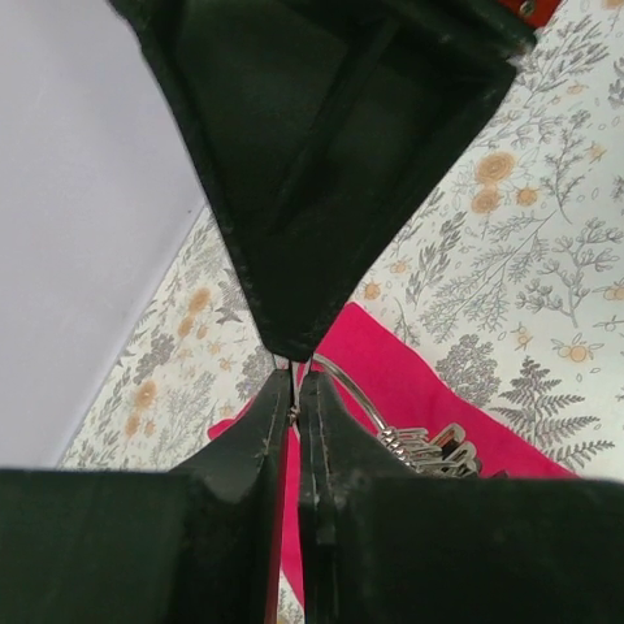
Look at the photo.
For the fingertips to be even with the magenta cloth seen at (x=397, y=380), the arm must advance 162 millimetres.
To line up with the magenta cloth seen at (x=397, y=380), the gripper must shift right.
